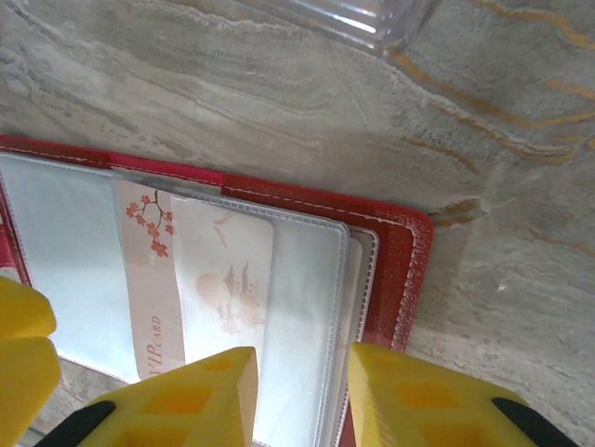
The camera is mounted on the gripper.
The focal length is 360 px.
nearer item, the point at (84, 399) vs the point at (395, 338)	point at (395, 338)
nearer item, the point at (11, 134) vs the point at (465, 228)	point at (465, 228)
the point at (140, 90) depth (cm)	10
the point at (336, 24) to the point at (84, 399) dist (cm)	22
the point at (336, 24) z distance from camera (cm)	8
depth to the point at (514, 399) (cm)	6
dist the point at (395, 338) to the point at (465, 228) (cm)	4
